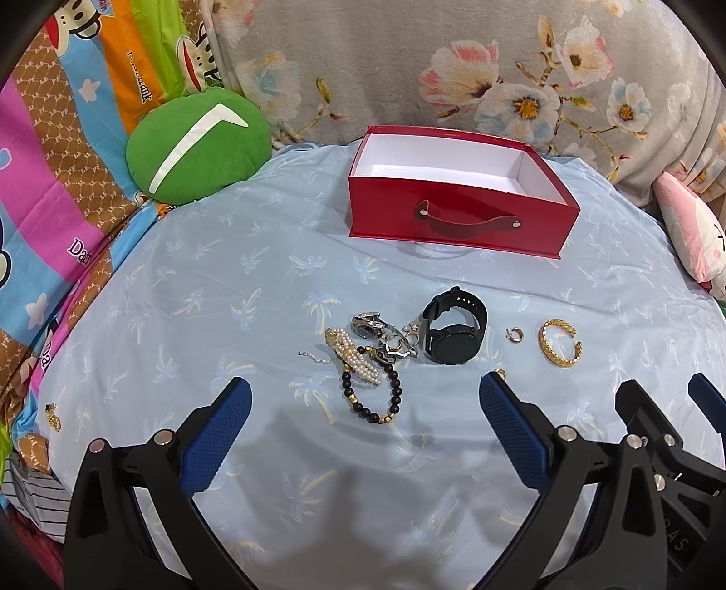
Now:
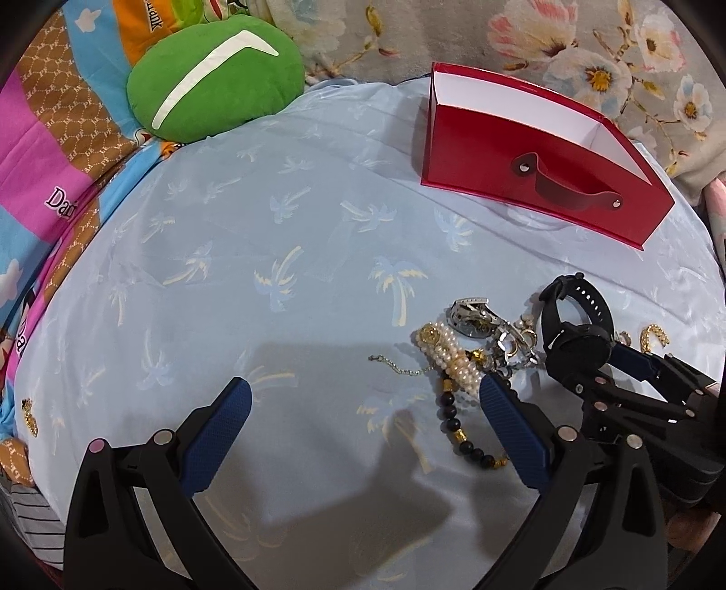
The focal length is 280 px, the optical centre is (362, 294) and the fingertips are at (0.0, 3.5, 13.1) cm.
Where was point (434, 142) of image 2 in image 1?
[352, 205]
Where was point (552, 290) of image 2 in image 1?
[431, 305]
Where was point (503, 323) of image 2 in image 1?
[391, 328]
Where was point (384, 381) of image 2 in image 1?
[307, 368]
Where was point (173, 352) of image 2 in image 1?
[179, 358]
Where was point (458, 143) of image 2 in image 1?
[370, 203]
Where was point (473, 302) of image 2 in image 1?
[368, 315]
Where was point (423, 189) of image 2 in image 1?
[349, 240]
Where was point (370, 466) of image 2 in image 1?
[295, 420]
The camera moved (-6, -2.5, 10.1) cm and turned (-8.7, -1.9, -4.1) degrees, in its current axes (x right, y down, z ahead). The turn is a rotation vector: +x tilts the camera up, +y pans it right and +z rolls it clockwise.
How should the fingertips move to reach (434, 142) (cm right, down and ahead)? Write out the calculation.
Match in image 1: (352, 205)
Lens distortion: too large to triangulate
Depth ≈ 23.0 cm
Right of the camera ≈ 6.8 cm
Down from the camera ≈ -14.4 cm
From the fingertips = (right, down, depth) - fingertips = (6.8, -14.4, 23.0) - (0.0, 3.5, 13.1) = (6.8, -17.9, 9.9) cm
Would closing now pinch that exact spot? no
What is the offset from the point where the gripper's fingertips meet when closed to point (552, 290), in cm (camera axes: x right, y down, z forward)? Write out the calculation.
Match in image 1: (431, 305)
Lens distortion: too large to triangulate
Depth ≈ 17.1 cm
Right of the camera ≈ 14.0 cm
Down from the camera ≈ -0.3 cm
From the fingertips = (right, down, depth) - fingertips = (14.0, -0.3, 17.1) - (0.0, 3.5, 13.1) = (14.0, -3.8, 4.0) cm
Would closing now pinch that exact spot? no
